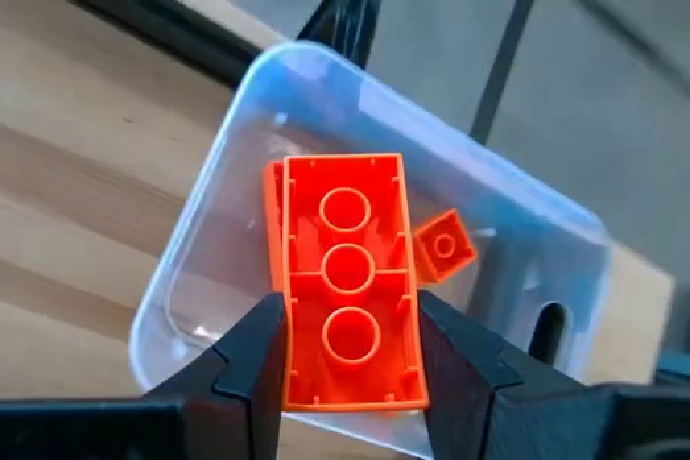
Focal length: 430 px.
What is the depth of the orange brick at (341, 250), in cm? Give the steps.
Physical size ≈ 6.2 cm
Endpoints: (333, 155), (356, 410)
Size in pixels = √((356 - 333)² + (410 - 155)²) = 256 px
Depth = focal length · physical size / size in pixels = 430 · 6.2 / 256 = 10.4 cm
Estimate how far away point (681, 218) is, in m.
1.627
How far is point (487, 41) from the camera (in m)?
1.325
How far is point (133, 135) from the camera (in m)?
0.214
